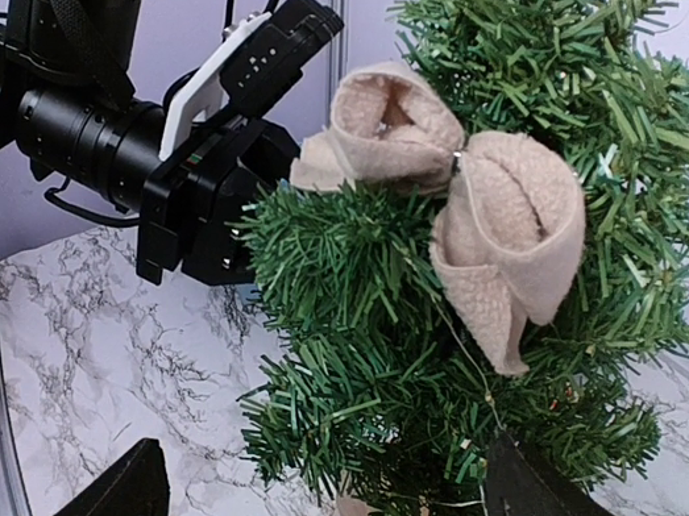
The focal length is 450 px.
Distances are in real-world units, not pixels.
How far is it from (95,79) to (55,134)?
0.137 ft

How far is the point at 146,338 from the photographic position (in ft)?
1.670

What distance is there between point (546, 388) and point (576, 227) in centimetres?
6.4

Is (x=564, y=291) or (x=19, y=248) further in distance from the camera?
(x=19, y=248)

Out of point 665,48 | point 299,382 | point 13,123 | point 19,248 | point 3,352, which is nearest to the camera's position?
point 299,382

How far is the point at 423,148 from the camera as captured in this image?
116mm

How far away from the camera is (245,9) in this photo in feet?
2.353

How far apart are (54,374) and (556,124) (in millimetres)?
548

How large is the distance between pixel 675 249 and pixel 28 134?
0.985 ft

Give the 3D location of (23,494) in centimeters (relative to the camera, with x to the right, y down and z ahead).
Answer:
(-30.9, 23.7, 32.5)

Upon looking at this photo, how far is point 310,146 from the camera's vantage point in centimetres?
16.7

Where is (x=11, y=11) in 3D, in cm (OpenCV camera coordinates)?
(-17.1, -12.6, 16.5)

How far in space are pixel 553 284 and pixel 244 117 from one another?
0.167 meters

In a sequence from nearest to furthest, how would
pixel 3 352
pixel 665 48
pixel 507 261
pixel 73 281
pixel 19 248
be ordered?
pixel 507 261
pixel 665 48
pixel 3 352
pixel 73 281
pixel 19 248

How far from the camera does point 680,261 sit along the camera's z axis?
0.119 m

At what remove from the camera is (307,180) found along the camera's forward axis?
14.5 cm

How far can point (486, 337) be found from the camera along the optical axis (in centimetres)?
11.7

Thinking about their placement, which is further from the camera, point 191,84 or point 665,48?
point 665,48

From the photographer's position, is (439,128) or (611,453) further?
(611,453)

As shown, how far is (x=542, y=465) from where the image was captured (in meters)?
0.078

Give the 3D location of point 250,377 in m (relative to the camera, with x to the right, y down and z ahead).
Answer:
(-0.101, 0.131, 0.478)

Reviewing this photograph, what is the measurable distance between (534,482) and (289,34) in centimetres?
15.8

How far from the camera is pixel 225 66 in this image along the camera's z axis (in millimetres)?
166
